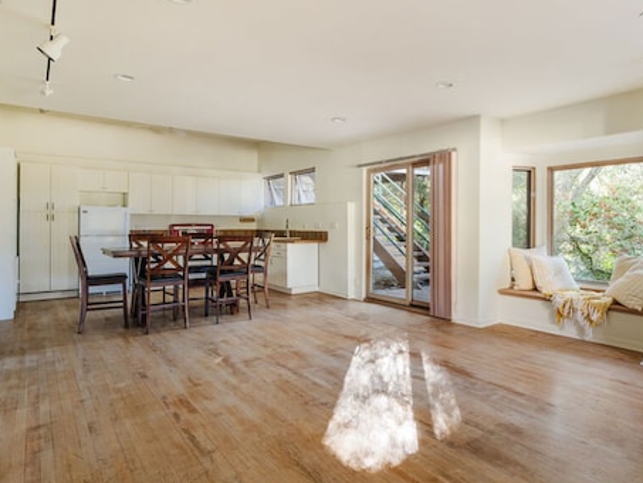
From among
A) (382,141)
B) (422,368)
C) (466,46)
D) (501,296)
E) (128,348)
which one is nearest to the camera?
(466,46)

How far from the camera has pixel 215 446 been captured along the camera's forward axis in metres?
2.18

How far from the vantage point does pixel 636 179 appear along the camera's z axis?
435cm

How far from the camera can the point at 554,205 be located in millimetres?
5101

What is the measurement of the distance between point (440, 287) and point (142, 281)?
11.0 feet

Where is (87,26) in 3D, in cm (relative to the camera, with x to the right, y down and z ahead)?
(-145, -135, 266)

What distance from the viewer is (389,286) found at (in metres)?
5.99

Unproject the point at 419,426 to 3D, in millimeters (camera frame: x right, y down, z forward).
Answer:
(557, 1035, 2289)

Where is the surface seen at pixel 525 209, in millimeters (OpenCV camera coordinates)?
(2743, -430, 5252)

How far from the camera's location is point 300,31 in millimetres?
2601

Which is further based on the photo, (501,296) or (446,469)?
(501,296)

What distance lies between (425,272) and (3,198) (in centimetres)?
510

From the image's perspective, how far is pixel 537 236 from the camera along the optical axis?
5186 mm

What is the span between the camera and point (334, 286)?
6538 mm

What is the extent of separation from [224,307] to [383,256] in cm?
232

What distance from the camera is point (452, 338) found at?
4017 mm

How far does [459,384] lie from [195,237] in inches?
136

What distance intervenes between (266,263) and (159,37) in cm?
294

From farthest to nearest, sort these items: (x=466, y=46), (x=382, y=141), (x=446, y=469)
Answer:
(x=382, y=141), (x=466, y=46), (x=446, y=469)

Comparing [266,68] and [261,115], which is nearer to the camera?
[266,68]

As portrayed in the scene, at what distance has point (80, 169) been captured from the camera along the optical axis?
6.55 meters

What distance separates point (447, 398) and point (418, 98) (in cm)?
270
